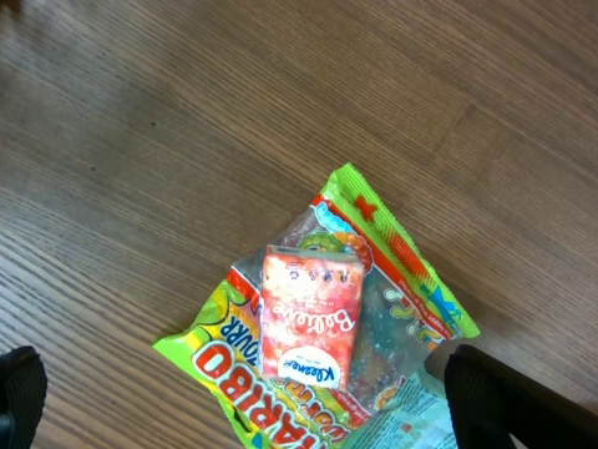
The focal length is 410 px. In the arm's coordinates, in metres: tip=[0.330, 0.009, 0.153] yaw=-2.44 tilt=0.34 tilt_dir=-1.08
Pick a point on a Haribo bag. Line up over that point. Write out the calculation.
Haribo bag: at (287, 413)
Spot straight below the gripper: (228, 245)
Error right in the picture ≈ 0.035 m
Error up in the picture ≈ -0.101 m
Picture right, in the arm's axes = (cos(yaw), sin(yaw)) = (cos(-2.44), sin(-2.44)) = (-0.764, -0.645)
Picture up, in the arm's axes = (-sin(yaw), cos(yaw)) = (0.645, -0.764)
Move = error right × picture right + error up × picture up = 0.035 × (-0.764, -0.645) + (-0.101) × (0.645, -0.764) = (-0.092, 0.055) m
New position = tip + move = (0.330, 0.009) + (-0.092, 0.055) = (0.238, 0.064) m
Distance to move = √((-0.092)² + 0.055²) = 0.107 m
Lined up before the move (within 0.02 m)? 0.107 ≥ 0.02, so no
